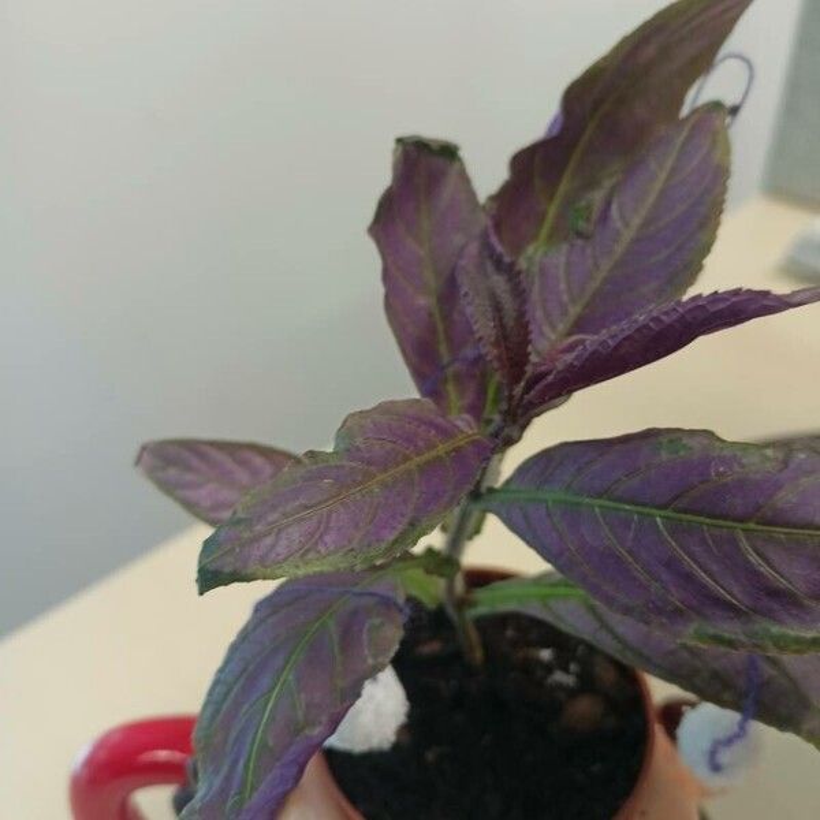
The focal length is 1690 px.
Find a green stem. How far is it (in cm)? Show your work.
Location: (458, 578)
Edges: (466, 658), (496, 455)
Span in the image = √((496 - 466)² + (658 - 455)²) = 205 px
Physical span ≈ 6.4 cm
Depth = focal length · physical span / span in the image = 1690 · 6.4 / 205 = 52.8 cm
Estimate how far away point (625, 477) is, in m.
0.435
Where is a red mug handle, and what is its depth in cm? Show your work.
Location: (130, 767)
Edges: (71, 807), (194, 720)
Span in the image = √((194 - 71)² + (807 - 720)²) = 151 px
Physical span ≈ 4.8 cm
Depth = focal length · physical span / span in the image = 1690 · 4.8 / 151 = 53.7 cm
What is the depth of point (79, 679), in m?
0.702
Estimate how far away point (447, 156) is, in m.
0.508
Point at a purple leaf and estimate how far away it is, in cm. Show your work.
Location: (351, 498)
Edges: (198, 577), (477, 432)
Span in the image = √((477 - 198)² + (577 - 432)²) = 314 px
Physical span ≈ 7.6 cm
Depth = focal length · physical span / span in the image = 1690 · 7.6 / 314 = 40.9 cm
